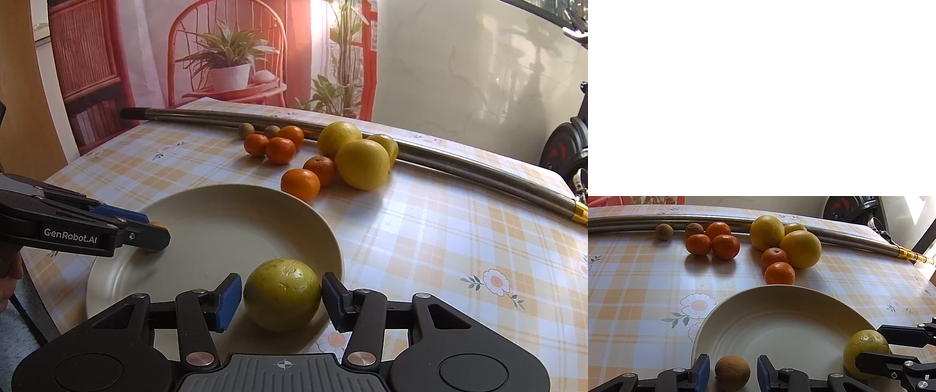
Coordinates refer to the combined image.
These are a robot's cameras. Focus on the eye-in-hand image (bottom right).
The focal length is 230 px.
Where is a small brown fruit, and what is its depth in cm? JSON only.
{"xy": [732, 373], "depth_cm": 15.1}
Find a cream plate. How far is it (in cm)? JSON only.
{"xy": [776, 310], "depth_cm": 23.9}
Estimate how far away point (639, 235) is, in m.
0.337
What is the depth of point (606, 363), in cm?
17.4
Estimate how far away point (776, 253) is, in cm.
29.4
